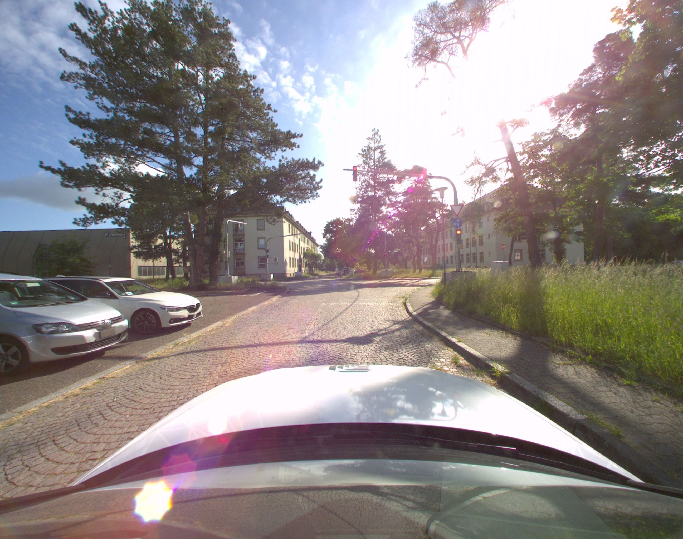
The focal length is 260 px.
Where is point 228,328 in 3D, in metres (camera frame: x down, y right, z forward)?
(1.65, -3.25, 7.04)

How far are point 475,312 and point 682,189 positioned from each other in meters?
18.4

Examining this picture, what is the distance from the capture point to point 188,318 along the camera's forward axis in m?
7.10

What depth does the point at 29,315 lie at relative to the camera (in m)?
4.18

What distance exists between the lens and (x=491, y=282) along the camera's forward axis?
8169 mm

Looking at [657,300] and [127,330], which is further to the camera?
[127,330]

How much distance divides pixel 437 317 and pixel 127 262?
58.9 m

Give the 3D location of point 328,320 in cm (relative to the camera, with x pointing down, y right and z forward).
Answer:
(153, -52, 760)

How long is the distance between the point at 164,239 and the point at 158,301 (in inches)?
1503

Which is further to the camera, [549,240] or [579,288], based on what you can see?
[549,240]

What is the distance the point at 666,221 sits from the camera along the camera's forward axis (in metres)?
15.0

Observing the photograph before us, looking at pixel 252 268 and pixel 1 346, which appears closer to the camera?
pixel 1 346

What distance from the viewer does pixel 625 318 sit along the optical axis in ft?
12.2

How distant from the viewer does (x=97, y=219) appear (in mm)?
15726

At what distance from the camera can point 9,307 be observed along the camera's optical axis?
13.5 feet

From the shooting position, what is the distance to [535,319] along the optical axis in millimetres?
4949

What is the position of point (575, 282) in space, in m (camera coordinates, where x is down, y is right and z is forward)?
(0.28, 4.47, 4.98)

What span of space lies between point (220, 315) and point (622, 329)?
1017 cm

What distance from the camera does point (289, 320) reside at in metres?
7.82

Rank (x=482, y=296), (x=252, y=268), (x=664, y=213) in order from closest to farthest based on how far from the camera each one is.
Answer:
(x=482, y=296)
(x=664, y=213)
(x=252, y=268)

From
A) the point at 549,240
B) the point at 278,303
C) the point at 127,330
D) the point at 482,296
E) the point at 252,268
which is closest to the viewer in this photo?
the point at 127,330

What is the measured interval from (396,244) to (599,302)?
34996mm

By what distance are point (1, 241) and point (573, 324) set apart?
8032 cm
